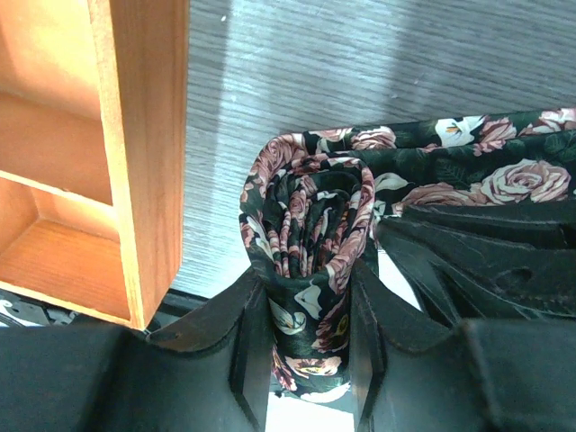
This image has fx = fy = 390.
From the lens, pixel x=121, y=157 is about 12.9 centimetres away.
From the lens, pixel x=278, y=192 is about 14.7 centimetres away.
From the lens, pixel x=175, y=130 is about 16.4 centimetres away.
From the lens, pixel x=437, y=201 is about 15.5 centimetres away.
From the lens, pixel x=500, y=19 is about 11.8 centimetres away.
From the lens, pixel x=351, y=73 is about 14.2 centimetres away.
